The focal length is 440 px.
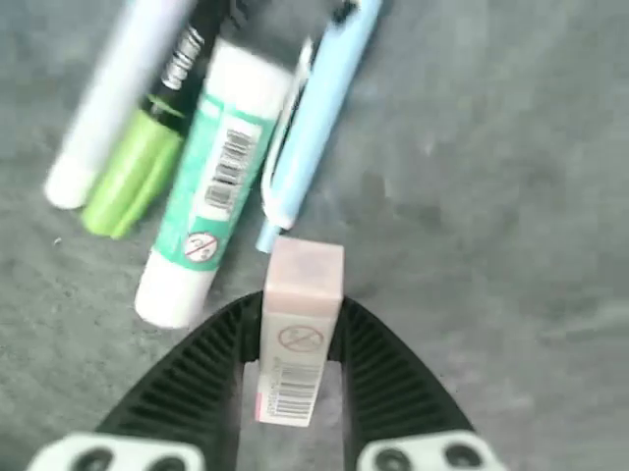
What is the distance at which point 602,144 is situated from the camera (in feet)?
0.415

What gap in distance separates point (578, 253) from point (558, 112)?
4.6cm

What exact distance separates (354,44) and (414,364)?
0.078 meters

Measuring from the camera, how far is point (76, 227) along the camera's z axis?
13.8cm

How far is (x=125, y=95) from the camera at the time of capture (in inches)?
4.55

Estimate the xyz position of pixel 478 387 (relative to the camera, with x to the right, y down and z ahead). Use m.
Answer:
(0.055, 0.054, 0.160)

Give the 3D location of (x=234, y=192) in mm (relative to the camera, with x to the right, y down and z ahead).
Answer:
(-24, -12, 120)

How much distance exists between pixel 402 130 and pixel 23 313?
0.451ft

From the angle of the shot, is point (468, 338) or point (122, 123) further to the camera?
point (468, 338)

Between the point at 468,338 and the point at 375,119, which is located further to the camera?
the point at 468,338

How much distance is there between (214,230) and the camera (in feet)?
0.401

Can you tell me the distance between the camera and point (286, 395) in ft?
0.430

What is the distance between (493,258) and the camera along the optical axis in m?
0.140

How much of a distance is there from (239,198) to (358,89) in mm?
44

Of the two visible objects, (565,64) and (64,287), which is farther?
(64,287)

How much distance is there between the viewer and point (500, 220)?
0.445 ft

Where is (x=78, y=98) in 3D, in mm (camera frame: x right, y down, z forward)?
(-68, -38, 123)

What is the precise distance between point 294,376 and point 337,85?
80 mm

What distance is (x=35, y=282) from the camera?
0.476 feet

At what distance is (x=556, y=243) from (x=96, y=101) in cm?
13.9

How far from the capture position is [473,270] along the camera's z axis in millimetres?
142
